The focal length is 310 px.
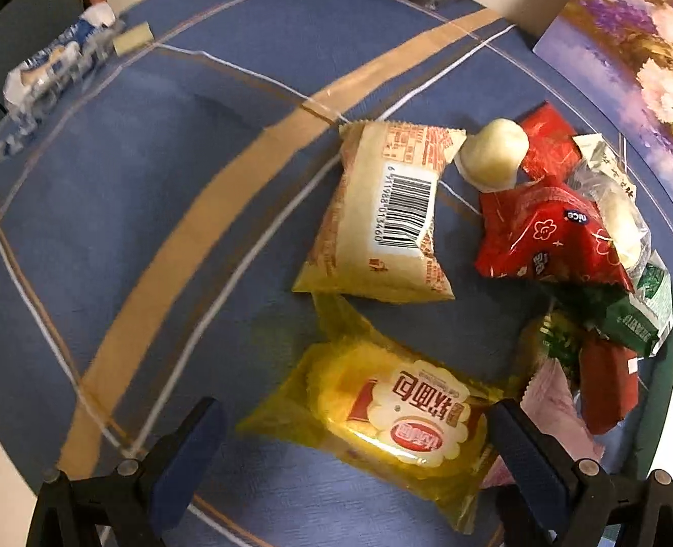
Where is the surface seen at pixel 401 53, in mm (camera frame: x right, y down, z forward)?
(49, -183, 207)

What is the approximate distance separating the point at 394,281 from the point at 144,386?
12.5 centimetres

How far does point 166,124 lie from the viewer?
0.166 metres

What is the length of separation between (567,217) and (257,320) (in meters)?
0.148

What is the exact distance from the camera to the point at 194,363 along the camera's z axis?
128 mm

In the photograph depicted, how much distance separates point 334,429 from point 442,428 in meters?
0.036

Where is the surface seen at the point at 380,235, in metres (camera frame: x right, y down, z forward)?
(0.016, -0.014, 0.115)

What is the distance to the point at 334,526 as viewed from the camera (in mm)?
110

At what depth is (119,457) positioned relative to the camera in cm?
10.8

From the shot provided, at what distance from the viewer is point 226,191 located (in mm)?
154

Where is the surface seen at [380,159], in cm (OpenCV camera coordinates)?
(1.8, -4.8, 12.4)

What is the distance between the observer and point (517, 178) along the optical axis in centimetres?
17.9

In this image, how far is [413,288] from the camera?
0.391 ft

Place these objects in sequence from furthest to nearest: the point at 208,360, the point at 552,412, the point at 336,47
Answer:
1. the point at 336,47
2. the point at 208,360
3. the point at 552,412

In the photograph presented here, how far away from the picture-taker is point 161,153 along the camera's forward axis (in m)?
0.159

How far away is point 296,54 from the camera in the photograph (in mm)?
194

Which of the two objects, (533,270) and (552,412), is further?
(533,270)

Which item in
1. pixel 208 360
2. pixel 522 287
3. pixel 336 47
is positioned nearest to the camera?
pixel 208 360

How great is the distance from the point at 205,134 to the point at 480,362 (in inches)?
7.89

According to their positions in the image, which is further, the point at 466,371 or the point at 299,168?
the point at 299,168

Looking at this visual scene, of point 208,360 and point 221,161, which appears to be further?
point 221,161

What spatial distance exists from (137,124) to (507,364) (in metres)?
0.275

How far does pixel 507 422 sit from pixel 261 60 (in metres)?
0.260
